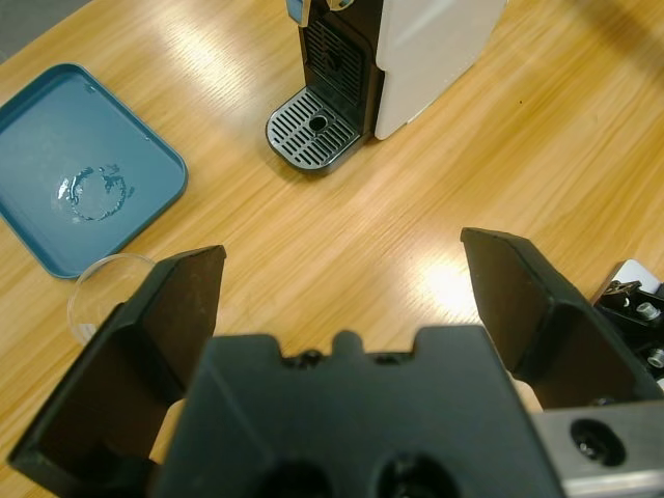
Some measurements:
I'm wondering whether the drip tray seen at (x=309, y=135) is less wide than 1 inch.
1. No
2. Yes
1. No
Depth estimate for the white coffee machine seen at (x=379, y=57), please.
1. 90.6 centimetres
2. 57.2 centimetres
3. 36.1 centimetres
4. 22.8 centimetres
4. 22.8 centimetres
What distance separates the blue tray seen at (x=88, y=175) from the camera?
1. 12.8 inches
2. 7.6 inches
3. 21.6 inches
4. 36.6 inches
1. 12.8 inches
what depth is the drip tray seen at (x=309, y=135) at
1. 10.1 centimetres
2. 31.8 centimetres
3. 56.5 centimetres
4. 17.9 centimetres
2. 31.8 centimetres
